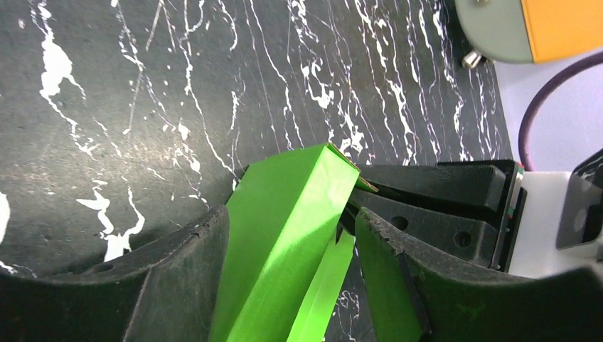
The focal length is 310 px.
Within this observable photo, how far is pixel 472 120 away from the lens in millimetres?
504

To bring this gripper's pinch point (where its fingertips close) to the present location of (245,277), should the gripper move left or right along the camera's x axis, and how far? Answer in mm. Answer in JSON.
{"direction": "left", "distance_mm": 19}

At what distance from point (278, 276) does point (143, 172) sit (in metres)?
0.10

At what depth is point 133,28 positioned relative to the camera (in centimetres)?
17.6

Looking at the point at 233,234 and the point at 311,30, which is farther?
the point at 311,30

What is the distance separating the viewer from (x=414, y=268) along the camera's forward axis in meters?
0.08

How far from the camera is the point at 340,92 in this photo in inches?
11.43

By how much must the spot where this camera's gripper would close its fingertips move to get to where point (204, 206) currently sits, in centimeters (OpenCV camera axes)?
(-5.5, 0.3, 4.3)

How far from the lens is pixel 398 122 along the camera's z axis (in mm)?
352

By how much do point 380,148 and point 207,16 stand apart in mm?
204

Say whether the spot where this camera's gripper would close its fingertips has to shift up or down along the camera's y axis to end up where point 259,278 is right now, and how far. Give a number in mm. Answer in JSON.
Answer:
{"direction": "down", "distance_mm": 26}

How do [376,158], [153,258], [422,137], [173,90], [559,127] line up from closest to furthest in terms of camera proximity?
[153,258]
[173,90]
[376,158]
[422,137]
[559,127]

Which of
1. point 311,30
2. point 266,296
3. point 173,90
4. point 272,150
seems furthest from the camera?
point 311,30

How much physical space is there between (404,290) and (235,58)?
0.19m

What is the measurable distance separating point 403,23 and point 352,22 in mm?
110

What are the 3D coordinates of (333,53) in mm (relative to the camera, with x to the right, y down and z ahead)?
(35, -113, 290)

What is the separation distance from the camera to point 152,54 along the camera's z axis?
182 mm

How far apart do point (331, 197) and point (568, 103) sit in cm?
65.9

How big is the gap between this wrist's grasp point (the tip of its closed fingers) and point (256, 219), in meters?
0.02

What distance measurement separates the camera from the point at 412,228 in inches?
6.55

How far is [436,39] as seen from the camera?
1.462 feet

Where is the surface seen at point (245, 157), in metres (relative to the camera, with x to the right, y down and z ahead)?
(-0.035, -0.012, 0.216)

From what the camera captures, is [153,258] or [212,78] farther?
[212,78]

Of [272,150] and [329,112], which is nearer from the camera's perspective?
[272,150]

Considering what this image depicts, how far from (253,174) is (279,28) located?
0.13m

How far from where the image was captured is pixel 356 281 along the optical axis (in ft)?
0.91

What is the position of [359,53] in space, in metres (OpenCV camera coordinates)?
(0.066, -0.125, 0.318)
